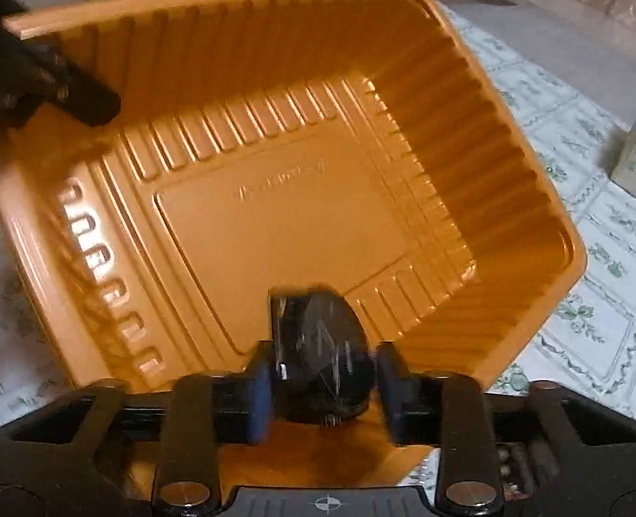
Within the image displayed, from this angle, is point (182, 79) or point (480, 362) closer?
point (480, 362)

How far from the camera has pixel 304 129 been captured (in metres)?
0.271

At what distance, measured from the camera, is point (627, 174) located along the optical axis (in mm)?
436

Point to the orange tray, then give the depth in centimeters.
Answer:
(276,203), 24.8 centimeters

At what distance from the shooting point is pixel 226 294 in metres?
0.220

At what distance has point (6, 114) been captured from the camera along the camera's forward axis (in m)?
0.122

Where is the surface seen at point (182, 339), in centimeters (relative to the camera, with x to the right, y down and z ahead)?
(-5.8, 3.5, 20.3)

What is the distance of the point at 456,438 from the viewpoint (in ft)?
0.241

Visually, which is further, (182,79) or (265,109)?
(265,109)

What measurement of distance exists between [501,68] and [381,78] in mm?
377

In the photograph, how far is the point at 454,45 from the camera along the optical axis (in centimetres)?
26.6

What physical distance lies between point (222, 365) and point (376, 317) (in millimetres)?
84

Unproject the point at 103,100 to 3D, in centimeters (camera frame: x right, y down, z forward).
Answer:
(-8.9, -6.4, 18.0)

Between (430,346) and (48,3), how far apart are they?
135.0 centimetres

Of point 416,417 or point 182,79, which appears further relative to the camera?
point 182,79

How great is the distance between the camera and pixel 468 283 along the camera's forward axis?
28.5cm

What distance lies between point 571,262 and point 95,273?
0.243 meters

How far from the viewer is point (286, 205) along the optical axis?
250 millimetres
